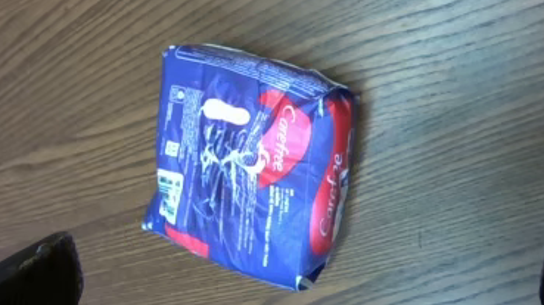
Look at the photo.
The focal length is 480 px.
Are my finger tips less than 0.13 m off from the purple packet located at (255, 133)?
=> No.
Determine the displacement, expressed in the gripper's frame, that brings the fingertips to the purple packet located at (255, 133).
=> 0.031 m left, 0.067 m down, 0.165 m forward.
